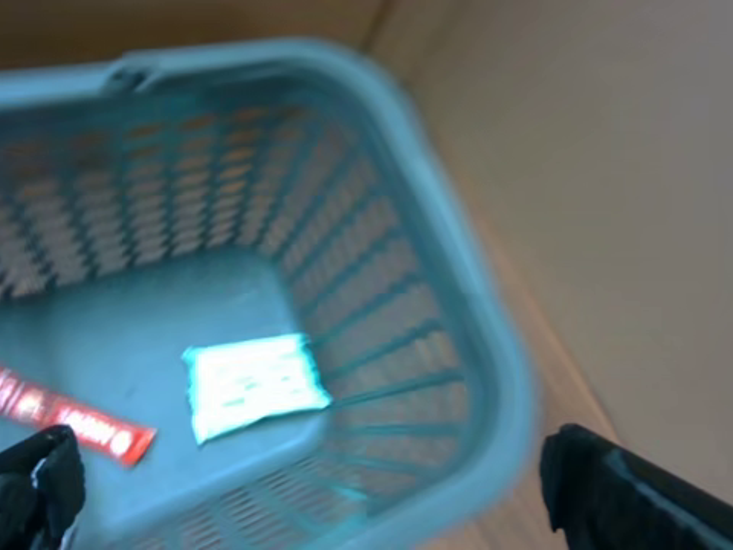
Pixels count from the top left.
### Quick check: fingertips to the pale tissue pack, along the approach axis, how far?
12.3 inches

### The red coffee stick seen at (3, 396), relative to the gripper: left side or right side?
left

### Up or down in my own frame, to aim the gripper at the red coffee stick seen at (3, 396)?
down

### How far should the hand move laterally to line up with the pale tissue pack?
left by 2.5 inches

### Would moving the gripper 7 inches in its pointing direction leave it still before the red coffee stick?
yes

